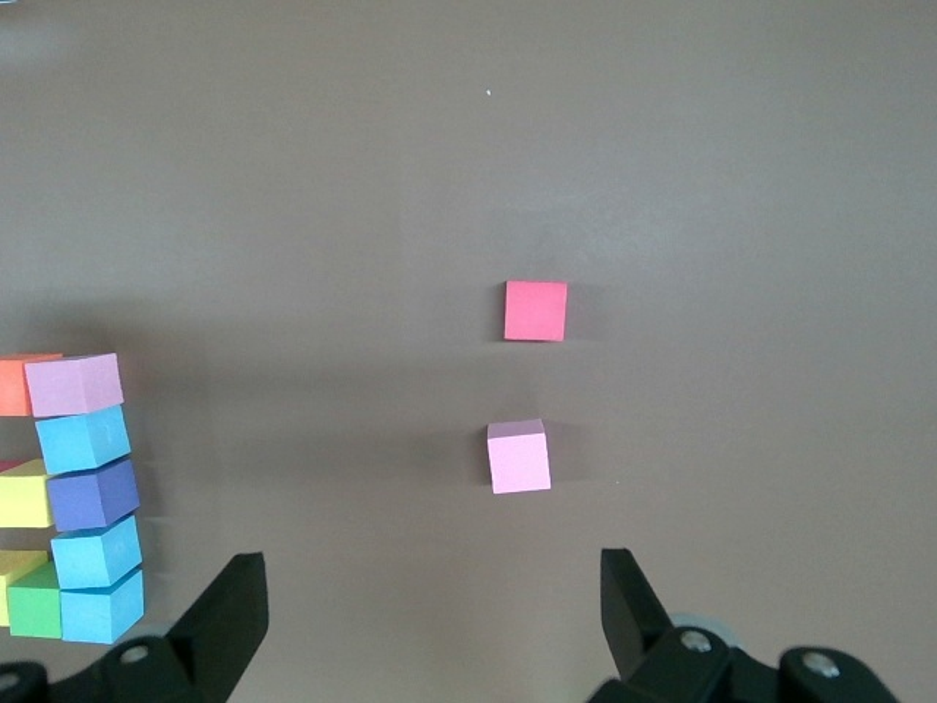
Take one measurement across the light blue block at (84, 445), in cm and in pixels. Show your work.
Real size ~ 6.0 cm
Opposite edges: (79, 414), (89, 467)
Size in the image = sqrt((89 - 79)**2 + (467 - 414)**2) = 54 px
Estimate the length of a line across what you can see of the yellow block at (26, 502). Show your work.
Real size ~ 7.1 cm
Opposite edges: (26, 463), (26, 526)
Size in the image = 526 - 463 = 63 px
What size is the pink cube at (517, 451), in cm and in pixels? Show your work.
Real size ~ 7.2 cm
Opposite edges: (515, 423), (522, 491)
Size in the image = sqrt((522 - 515)**2 + (491 - 423)**2) = 68 px
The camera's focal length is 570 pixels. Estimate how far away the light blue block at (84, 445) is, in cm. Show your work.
Depth = focal length * real size / size in the image = 570 * 6.0 / 54 = 63.3 cm
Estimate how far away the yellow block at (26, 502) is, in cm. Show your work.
Depth = focal length * real size / size in the image = 570 * 7.1 / 63 = 64.2 cm
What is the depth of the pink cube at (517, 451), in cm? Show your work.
Depth = focal length * real size / size in the image = 570 * 7.2 / 68 = 60.4 cm
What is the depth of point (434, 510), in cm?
66.4
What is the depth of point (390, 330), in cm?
64.1
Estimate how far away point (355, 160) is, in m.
0.619
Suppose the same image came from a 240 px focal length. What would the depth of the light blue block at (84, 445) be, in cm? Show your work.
Depth = focal length * real size / size in the image = 240 * 6.0 / 54 = 26.7 cm
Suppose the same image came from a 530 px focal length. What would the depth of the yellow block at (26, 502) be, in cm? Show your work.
Depth = focal length * real size / size in the image = 530 * 7.1 / 63 = 59.7 cm
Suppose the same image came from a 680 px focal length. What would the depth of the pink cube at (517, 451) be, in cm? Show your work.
Depth = focal length * real size / size in the image = 680 * 7.2 / 68 = 72.0 cm
